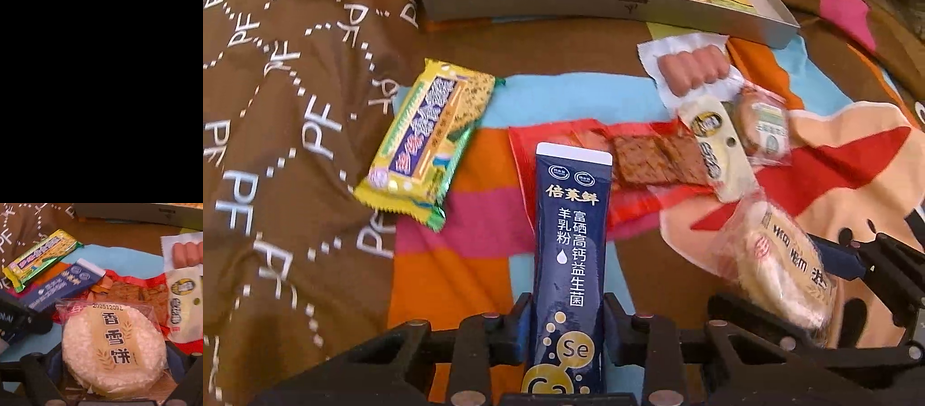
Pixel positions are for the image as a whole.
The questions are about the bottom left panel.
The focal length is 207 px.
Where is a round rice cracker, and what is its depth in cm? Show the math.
Position in the image: (114, 347)
Edges: (62, 348), (165, 349)
Apparent size = sqrt((165 - 62)^2 + (349 - 348)^2) = 103 px
Real size: about 6.2 cm
Distance from the camera = focal length * real size / apparent size = 207 * 6.2 / 103 = 12.5 cm
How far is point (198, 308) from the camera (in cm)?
18.7
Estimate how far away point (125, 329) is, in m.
0.128
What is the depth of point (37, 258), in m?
0.262
